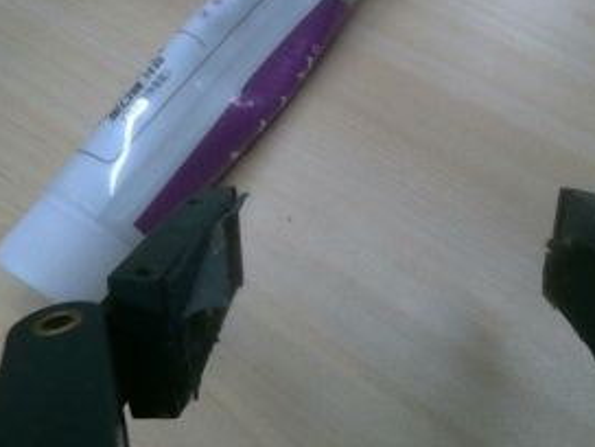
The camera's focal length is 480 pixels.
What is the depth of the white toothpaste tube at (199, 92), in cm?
13.4
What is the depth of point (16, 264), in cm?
10.9
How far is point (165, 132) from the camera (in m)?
0.13
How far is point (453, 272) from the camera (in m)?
0.14
